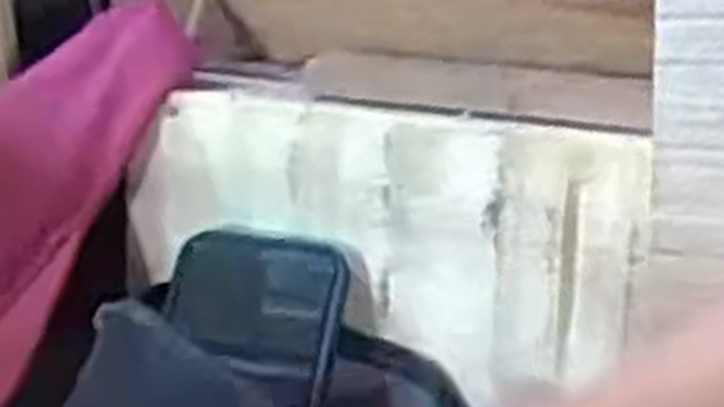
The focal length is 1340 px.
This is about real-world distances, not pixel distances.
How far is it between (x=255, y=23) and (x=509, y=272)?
0.195 meters

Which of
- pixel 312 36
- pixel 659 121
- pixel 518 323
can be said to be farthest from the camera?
pixel 312 36

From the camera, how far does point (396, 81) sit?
636mm

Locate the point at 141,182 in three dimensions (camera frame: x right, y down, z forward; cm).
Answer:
(-10.6, -1.0, 65.8)

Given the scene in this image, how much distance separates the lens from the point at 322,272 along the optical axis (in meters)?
0.631

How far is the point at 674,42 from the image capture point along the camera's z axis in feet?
1.719

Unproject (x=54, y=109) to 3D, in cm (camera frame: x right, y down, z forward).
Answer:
(-14.7, -4.5, 65.4)

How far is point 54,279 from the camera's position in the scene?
64.1 cm

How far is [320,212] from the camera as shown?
24.49 inches

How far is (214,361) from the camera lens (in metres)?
0.576

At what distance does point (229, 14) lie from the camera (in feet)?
2.248

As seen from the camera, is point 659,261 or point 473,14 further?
point 473,14

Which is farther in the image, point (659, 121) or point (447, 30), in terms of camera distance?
point (447, 30)

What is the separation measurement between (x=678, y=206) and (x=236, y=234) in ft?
0.701

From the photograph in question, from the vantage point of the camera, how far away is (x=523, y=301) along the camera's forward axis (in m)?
0.606

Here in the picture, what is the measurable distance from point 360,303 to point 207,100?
0.121 meters

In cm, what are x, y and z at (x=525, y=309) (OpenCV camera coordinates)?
(7.5, 4.9, 60.7)

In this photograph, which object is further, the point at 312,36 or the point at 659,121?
the point at 312,36

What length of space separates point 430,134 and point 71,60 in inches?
7.09

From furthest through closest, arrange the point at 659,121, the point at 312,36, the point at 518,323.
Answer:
1. the point at 312,36
2. the point at 518,323
3. the point at 659,121

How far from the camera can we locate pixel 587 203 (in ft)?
1.913

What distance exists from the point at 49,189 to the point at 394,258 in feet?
0.562

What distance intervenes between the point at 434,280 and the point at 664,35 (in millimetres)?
164
